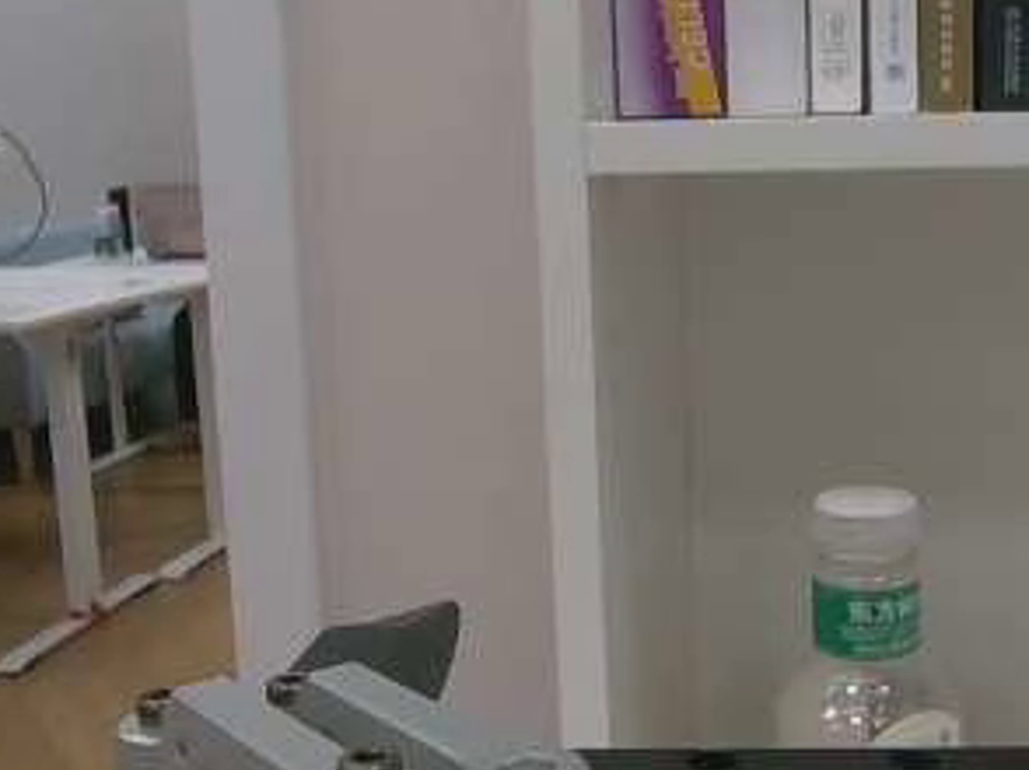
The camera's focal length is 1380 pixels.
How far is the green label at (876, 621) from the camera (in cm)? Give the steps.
Real span ~ 3.9 cm
Opposite edges: (813, 621), (918, 621)
Span in the image = 918 - 813 = 105 px
Distance = focal length * real span / span in the image = 1380 * 3.9 / 105 = 51.3 cm
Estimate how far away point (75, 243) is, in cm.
426.3
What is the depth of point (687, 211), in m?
0.710
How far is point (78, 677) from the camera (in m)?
2.781
